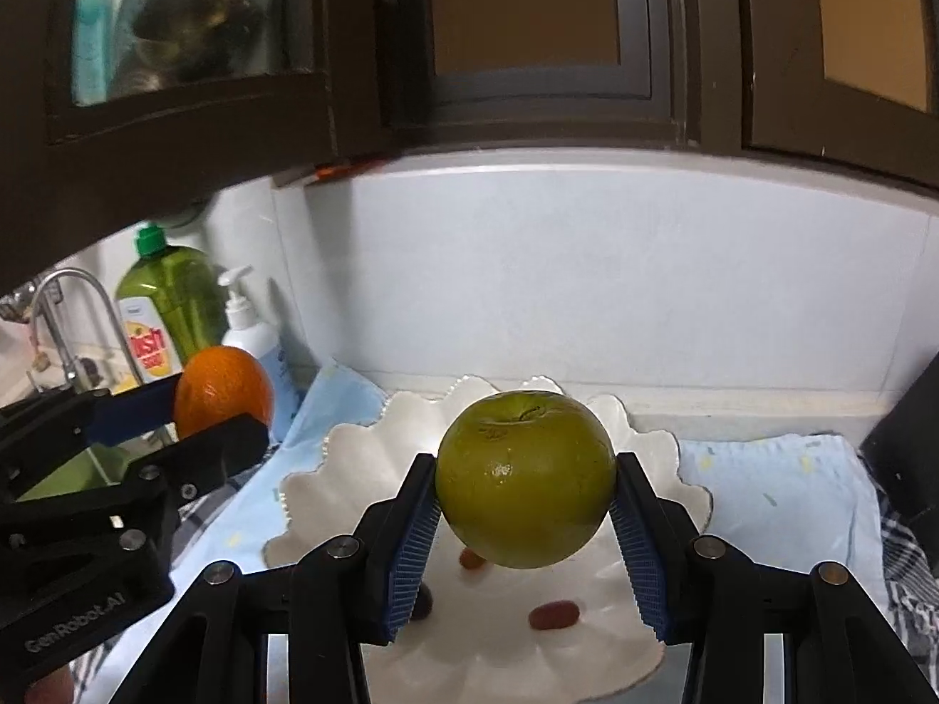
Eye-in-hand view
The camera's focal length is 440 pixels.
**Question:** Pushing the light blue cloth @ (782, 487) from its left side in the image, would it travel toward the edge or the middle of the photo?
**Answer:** the edge

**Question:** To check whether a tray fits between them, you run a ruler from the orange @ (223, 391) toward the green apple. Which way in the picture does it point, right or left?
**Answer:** right

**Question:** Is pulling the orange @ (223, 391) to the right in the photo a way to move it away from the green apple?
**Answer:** no

